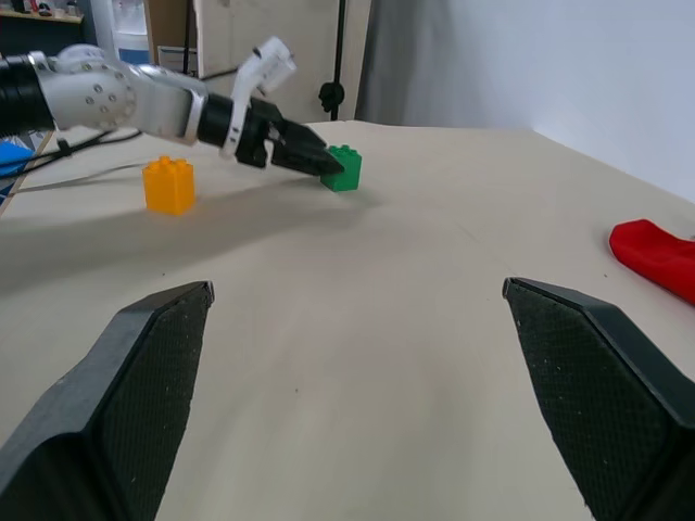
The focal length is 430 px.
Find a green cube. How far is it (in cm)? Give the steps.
Location: (348, 174)
Opposite edges: (336, 191), (350, 146)
Span in the image = √((350 − 336)² + (191 − 146)²) = 47 px
True span ≈ 4.8 cm
Depth = focal length × true span ÷ span in the image = 430 × 4.8 ÷ 47 = 43.9 cm
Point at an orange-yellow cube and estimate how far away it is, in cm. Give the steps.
Location: (169, 185)
Opposite edges: (167, 156), (170, 213)
Span in the image = √((170 − 167)² + (213 − 156)²) = 57 px
True span ≈ 4.8 cm
Depth = focal length × true span ÷ span in the image = 430 × 4.8 ÷ 57 = 36.2 cm
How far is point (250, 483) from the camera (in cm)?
18.2
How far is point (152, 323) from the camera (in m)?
0.073
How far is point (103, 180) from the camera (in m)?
0.410
